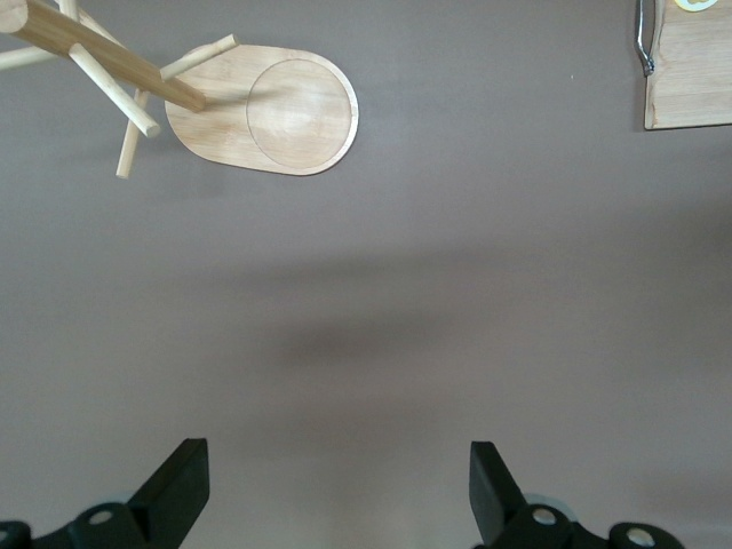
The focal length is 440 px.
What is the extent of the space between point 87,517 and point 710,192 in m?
0.69

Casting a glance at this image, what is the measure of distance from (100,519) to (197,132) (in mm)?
484

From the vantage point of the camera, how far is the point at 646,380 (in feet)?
1.99

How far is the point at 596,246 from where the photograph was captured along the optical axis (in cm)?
56.0

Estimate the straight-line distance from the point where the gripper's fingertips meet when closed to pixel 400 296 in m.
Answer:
0.41

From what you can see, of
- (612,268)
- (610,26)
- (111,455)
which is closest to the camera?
(610,26)

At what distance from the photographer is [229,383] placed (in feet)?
1.92

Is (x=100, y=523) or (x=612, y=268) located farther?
(x=612, y=268)

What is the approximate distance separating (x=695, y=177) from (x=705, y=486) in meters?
0.46

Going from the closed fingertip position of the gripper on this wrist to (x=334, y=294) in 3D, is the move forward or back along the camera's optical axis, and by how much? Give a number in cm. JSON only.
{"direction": "forward", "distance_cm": 39.8}

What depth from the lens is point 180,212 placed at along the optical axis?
0.53 m

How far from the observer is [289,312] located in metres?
0.57

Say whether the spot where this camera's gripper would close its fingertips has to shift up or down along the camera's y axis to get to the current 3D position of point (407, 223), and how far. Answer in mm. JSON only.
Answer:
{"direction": "up", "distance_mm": 131}

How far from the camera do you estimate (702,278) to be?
57.5 centimetres

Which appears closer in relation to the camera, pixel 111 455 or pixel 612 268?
pixel 612 268

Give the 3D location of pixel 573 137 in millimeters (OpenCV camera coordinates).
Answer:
(244, -170, 528)

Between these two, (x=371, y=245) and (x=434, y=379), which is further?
(x=434, y=379)

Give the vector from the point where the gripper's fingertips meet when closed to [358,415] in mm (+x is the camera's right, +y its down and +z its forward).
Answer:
(-5, 123, 439)

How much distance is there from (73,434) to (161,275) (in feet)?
0.86

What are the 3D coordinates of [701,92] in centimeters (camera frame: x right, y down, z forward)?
(38.4, -21.7, 50.8)

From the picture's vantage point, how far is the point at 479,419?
0.61 metres

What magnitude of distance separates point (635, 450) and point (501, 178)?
44.0 cm

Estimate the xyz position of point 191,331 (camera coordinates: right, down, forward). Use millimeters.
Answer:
(-228, 66, 567)

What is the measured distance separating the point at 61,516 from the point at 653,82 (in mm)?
957

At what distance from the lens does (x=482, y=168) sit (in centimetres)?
53.3

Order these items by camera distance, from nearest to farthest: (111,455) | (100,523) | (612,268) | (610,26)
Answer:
1. (100,523)
2. (610,26)
3. (612,268)
4. (111,455)

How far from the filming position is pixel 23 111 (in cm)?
50.1
